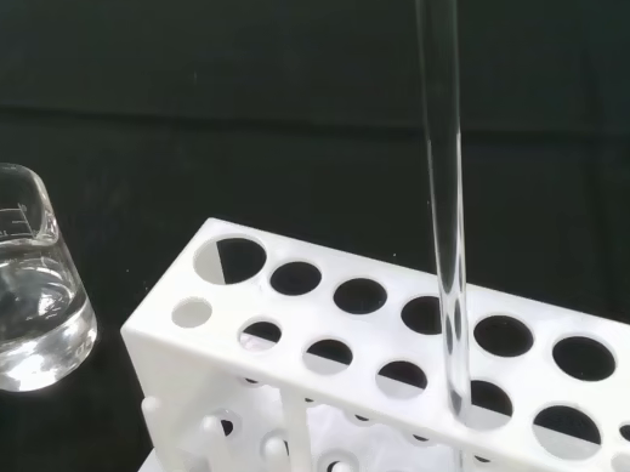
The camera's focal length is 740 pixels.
> Does the spot at pixel (504, 68) or the spot at pixel (319, 328) sit farther from the camera?
spot at pixel (504, 68)
> For this image, determine the depth of the white test tube rack at (298, 342). Measure in cm. Digits only.
27.9
> In this picture, how far from the camera is the spot at pixel (254, 103)? Measure in cm. Digits only.
56.8
> Can you see whether the spot at pixel (238, 23) or the spot at pixel (226, 350) is farther from the camera?
spot at pixel (238, 23)
> Now determine: the spot at pixel (338, 388) or the spot at pixel (325, 274), which is farther from the camera?
spot at pixel (325, 274)
